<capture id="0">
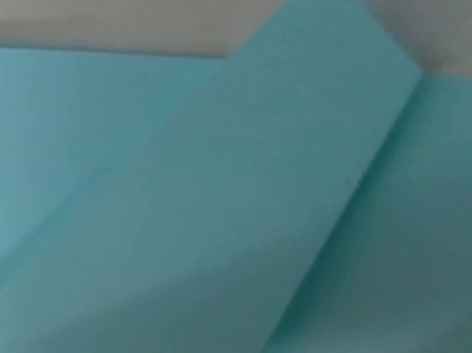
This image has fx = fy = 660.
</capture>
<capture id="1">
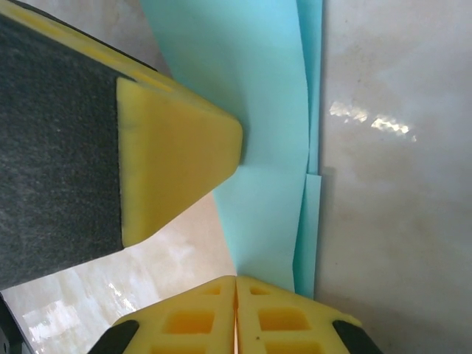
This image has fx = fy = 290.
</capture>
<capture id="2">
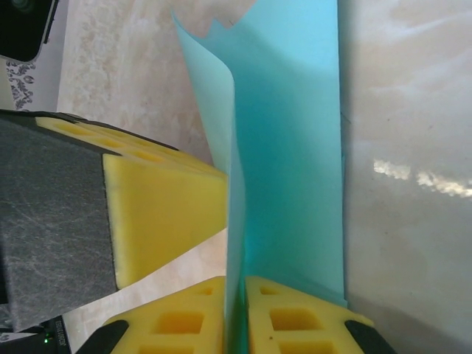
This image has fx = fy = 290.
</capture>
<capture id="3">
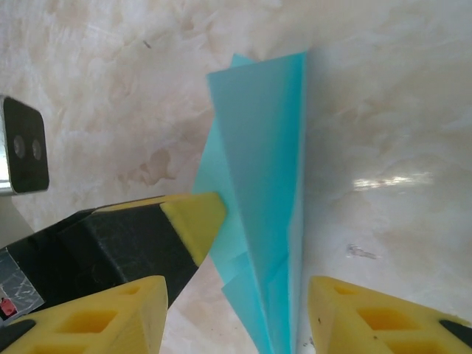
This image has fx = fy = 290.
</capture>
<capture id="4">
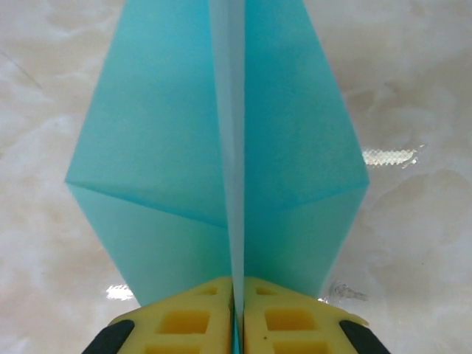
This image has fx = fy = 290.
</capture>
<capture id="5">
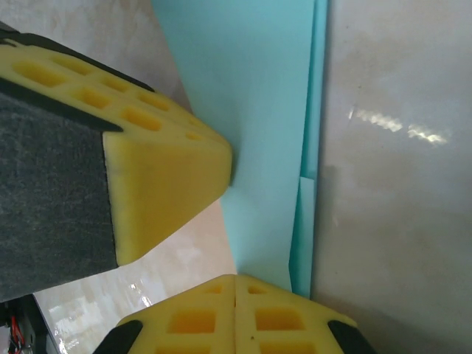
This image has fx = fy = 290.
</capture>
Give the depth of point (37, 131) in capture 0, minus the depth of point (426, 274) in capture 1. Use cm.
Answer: 4.2 cm.
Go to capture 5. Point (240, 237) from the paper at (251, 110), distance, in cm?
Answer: 3.8 cm.
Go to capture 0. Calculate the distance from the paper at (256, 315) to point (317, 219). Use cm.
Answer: 1.7 cm.
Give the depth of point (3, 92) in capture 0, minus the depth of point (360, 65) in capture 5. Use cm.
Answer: 4.4 cm.
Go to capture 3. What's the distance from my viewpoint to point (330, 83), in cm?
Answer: 15.0 cm.
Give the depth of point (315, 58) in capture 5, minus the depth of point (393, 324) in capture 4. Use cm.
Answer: -3.9 cm.
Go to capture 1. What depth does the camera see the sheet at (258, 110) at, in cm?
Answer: 8.1 cm.
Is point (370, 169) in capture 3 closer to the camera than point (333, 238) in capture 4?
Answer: Nope.
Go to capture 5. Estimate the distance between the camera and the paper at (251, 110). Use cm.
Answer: 8.0 cm.
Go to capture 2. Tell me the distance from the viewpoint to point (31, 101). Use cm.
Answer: 47.7 cm.
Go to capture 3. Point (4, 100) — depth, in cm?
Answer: 10.8 cm.
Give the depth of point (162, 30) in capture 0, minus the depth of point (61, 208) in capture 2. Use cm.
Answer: 2.5 cm.
